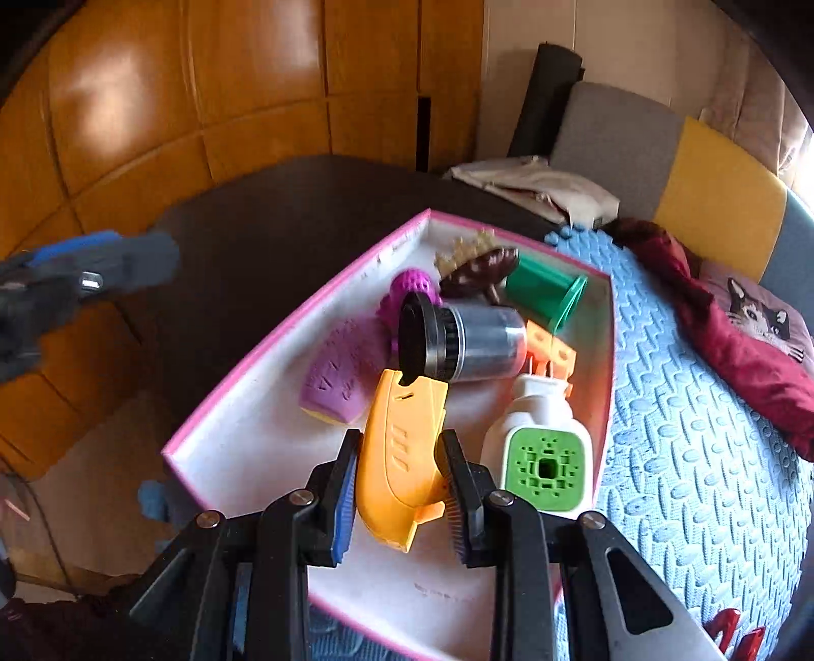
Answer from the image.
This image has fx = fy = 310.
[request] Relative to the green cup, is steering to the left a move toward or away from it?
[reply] away from
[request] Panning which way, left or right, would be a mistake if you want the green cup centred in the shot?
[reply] left
